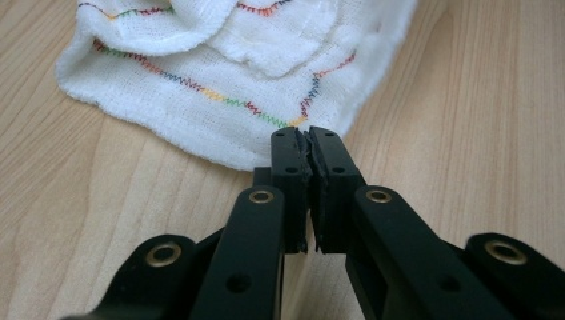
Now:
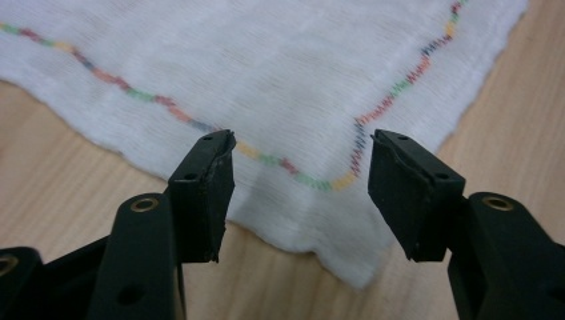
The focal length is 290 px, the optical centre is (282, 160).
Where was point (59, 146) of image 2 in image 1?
out of view
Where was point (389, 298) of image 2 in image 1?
hidden
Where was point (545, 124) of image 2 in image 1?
[391, 65]
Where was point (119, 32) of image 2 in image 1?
out of view
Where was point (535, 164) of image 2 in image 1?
[381, 100]
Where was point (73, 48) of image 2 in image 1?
out of view
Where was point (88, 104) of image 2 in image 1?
out of view
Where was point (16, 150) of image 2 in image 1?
out of view
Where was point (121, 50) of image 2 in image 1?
out of view
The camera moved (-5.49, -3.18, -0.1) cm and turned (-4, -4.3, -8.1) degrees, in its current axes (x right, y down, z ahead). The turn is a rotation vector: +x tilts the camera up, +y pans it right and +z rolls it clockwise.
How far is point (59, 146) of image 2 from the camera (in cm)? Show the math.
Match in image 1: out of view, so can't triangulate
Estimated depth ≈ 13.2 cm
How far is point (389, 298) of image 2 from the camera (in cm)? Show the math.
Match in image 1: hidden, so can't triangulate
Estimated depth ≈ 11.0 cm
